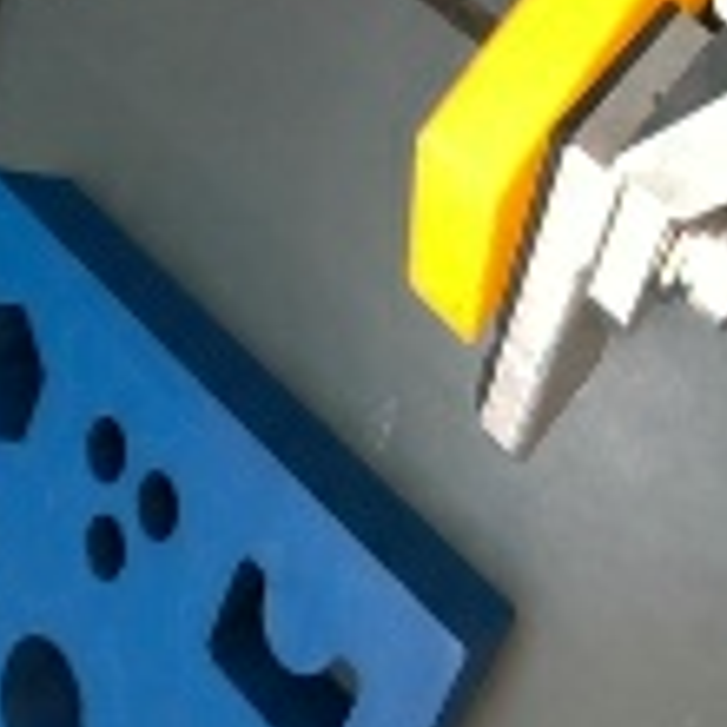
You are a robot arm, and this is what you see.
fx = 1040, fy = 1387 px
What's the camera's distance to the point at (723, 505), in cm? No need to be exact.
33 cm
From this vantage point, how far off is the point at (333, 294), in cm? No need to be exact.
38 cm
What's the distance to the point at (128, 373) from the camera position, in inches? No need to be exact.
14 in
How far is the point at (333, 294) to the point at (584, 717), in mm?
136 mm
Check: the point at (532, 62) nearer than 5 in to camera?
no
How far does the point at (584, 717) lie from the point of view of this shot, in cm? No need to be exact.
35 cm
